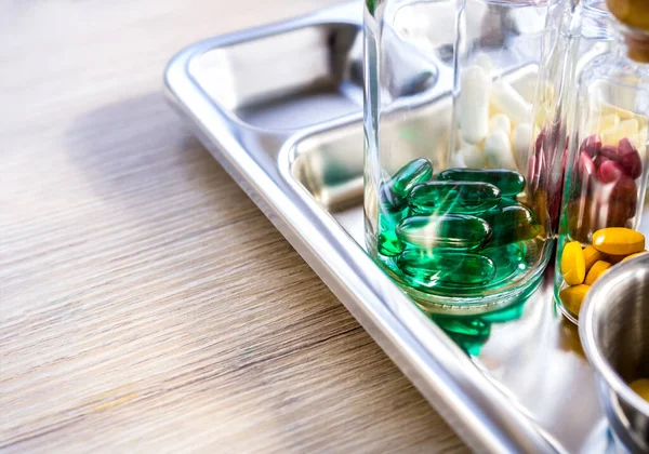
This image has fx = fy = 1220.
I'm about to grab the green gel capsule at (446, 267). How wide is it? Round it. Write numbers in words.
one centimetre
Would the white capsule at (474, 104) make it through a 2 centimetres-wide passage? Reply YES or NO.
YES
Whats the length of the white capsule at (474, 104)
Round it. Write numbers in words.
two centimetres
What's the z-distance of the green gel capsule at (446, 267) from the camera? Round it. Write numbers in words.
thirty-two centimetres
